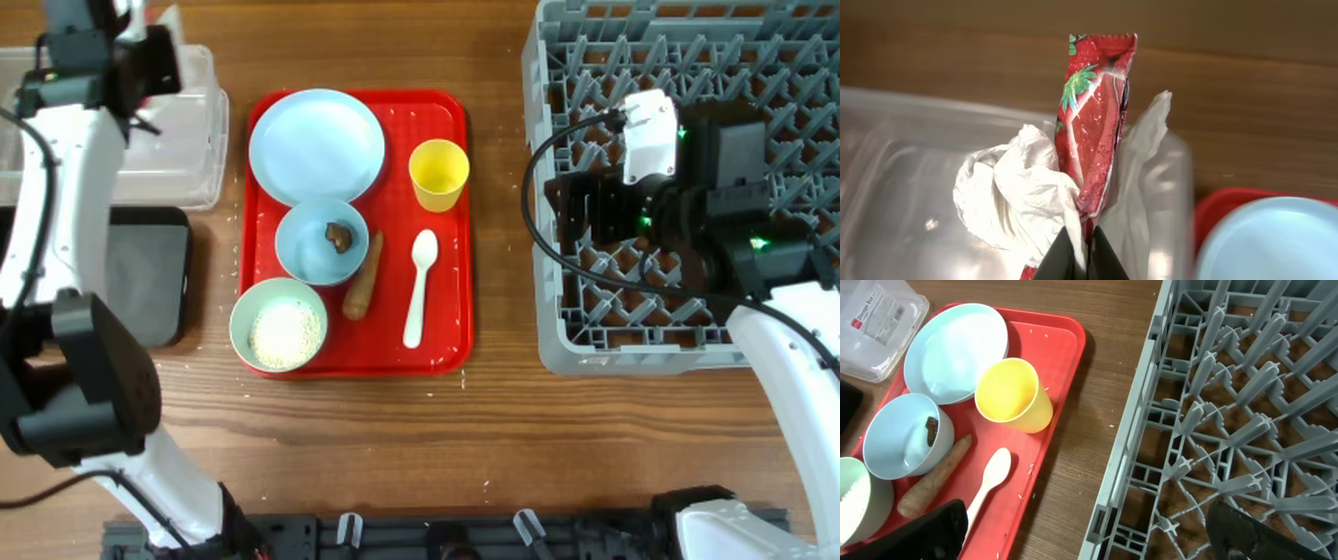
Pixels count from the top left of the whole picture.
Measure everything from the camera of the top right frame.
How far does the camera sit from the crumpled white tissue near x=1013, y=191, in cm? 9.8 centimeters
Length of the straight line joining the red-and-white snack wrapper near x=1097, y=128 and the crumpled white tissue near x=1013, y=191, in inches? 1.4 inches
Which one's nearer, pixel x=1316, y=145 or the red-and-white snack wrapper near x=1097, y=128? the red-and-white snack wrapper near x=1097, y=128
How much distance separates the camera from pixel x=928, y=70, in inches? 14.0 inches
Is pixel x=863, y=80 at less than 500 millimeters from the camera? yes
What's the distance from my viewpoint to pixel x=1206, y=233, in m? 0.272 meters
